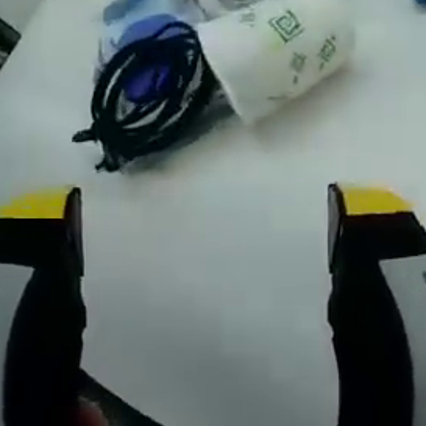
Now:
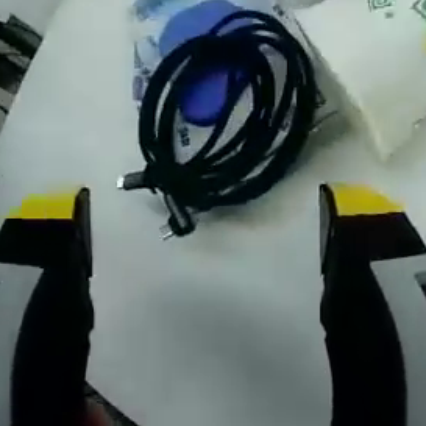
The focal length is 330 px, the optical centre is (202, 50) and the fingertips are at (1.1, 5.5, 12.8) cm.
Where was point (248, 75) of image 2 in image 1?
[171, 67]
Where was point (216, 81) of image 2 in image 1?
[150, 73]
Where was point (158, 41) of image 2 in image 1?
[117, 42]
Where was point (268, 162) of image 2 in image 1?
[173, 124]
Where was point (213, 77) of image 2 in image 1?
[149, 69]
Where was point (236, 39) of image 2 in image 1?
[171, 44]
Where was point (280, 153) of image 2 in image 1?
[181, 120]
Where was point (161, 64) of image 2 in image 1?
[113, 58]
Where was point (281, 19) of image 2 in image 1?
[195, 30]
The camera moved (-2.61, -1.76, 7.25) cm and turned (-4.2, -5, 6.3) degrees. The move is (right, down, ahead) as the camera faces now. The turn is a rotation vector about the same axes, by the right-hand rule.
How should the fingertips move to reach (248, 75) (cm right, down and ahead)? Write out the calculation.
Same point in image 1: (171, 67)
Lens distortion: small
Corrected for the turn = (171, 67) rotated by (4.2, 5, -6.3) degrees = (201, 45)
Disparity in x = 201 - 248 = -47 px
Pixels from centre = 201 - 202 = -1 px
Depth = (focal length * move right - pixels from centre * move ahead) / disparity = (330 * (-2.61) - (-1) * 7.25) / (-47) = (-861.3 - (-7.25)) / (-47) = -854.05 / (-47) = 18.2 cm
Right of the camera = (x - centre x) * depth / focal length = (248 - 202) * 18.2 / 330 = 2.5 cm
Down from the camera = (y - centre y) * depth / focal length = (75 - 50) * 18.2 / 330 = 1.4 cm
From the fingertips = (right, down, depth) - fingertips = (2.5, 1.4, 18.2) - (1.1, 5.5, 12.8) = (1.4, -4.1, 5.4) cm
Would the fingertips close on that exact spot? no
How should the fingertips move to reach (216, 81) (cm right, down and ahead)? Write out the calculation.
Same point in image 1: (150, 73)
Lens distortion: small
Corrected for the turn = (150, 73) rotated by (4.2, 5, -6.3) degrees = (181, 53)
Disparity in x = 181 - 216 = -35 px
Pixels from centre = 181 - 202 = -21 px
Depth = (focal length * move right - pixels from centre * move ahead) / disparity = (330 * (-2.61) - (-21) * 7.25) / (-35) = (-861.3 - (-152.25)) / (-35) = -709.05 / (-35) = 20.3 cm
Right of the camera = (x - centre x) * depth / focal length = (216 - 202) * 20.3 / 330 = 0.9 cm
Down from the camera = (y - centre y) * depth / focal length = (81 - 50) * 20.3 / 330 = 1.9 cm
From the fingertips = (right, down, depth) - fingertips = (0.9, 1.9, 20.3) - (1.1, 5.5, 12.8) = (-0.2, -3.6, 7.5) cm
Would the fingertips close on that exact spot? no
